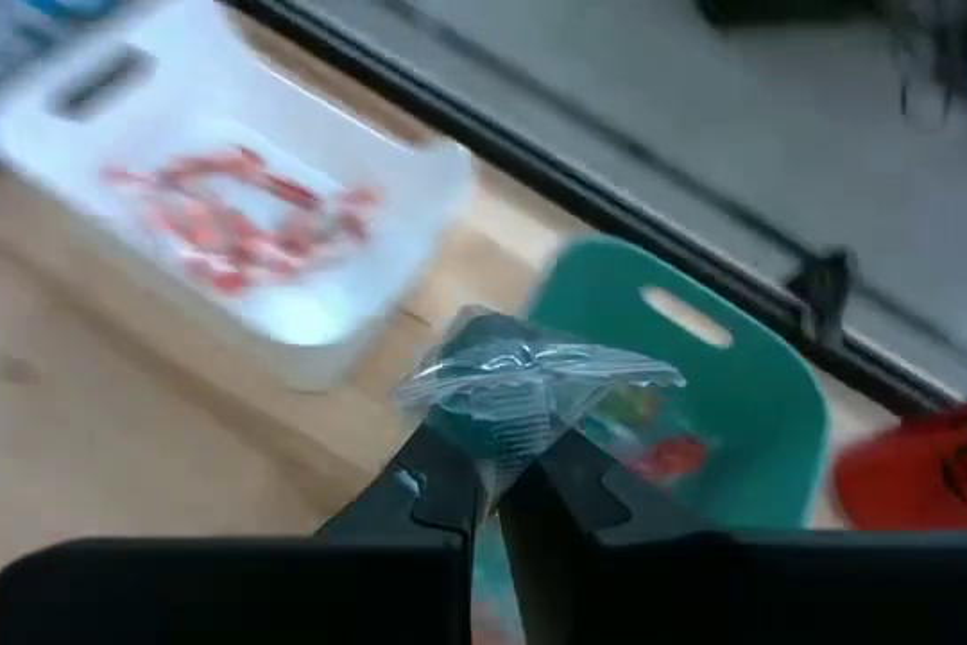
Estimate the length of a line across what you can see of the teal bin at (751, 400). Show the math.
Physical span: about 15.0 cm
Edges: (583, 238), (808, 512)
Span in the image = sqrt((808 - 583)^2 + (512 - 238)^2) = 355 px
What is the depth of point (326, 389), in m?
0.305
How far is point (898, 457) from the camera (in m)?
0.291
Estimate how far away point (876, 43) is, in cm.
216.4
